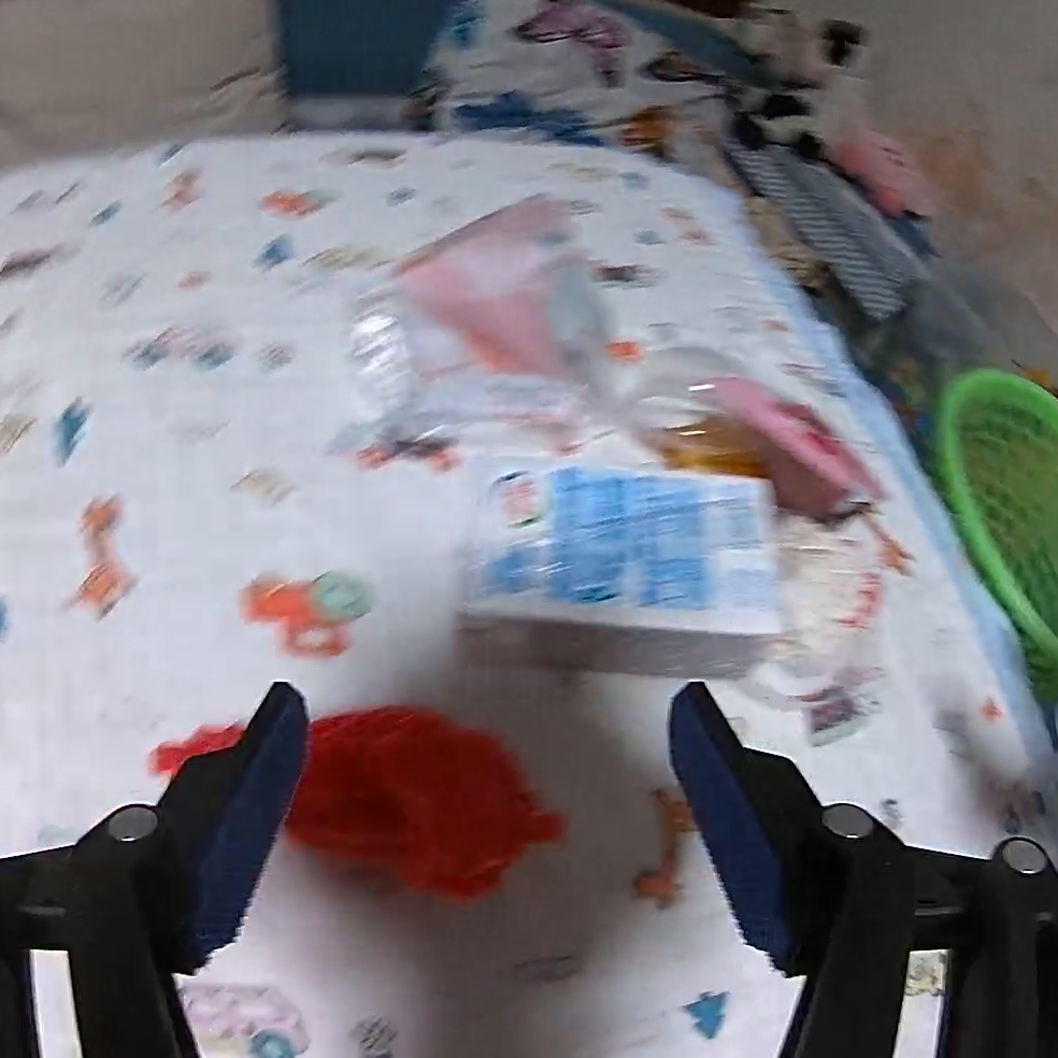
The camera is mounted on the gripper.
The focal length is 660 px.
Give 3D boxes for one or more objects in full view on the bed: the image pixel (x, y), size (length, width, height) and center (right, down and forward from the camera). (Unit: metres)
- blue and white box: [569, 565], [0.099, 0.064, 0.059], [0.027, 0.018, 0.230] m

